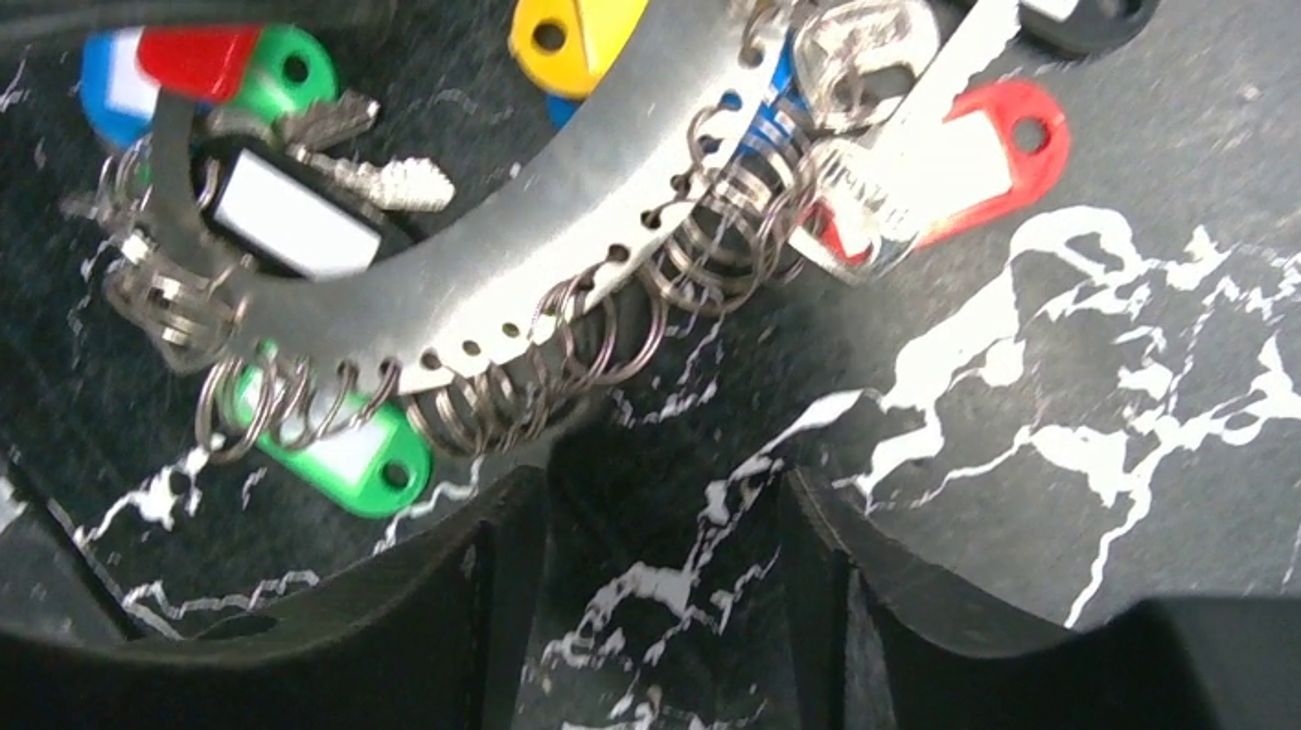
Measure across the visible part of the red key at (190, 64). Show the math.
Physical span ≈ 1.8 cm
Edge pixels: (140, 64), (247, 64)
Span in the image = 247 - 140 = 107 px
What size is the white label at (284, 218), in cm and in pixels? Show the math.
Physical span ≈ 3.0 cm
Edge pixels: (228, 182), (363, 268)
Span in the image = sqrt((363 - 228)^2 + (268 - 182)^2) = 160 px
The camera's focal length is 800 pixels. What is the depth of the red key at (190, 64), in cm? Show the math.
Distance from the camera = focal length * physical span / span in the image = 800 * 1.8 / 107 = 13.5 cm
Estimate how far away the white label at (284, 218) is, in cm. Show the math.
Distance from the camera = focal length * physical span / span in the image = 800 * 3.0 / 160 = 15.0 cm
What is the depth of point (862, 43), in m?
0.138
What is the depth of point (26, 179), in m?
0.163
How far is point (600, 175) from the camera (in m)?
0.140
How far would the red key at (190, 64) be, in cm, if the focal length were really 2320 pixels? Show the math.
Distance from the camera = focal length * physical span / span in the image = 2320 * 1.8 / 107 = 39.0 cm
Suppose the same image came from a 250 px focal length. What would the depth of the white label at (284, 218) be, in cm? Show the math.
Distance from the camera = focal length * physical span / span in the image = 250 * 3.0 / 160 = 4.7 cm
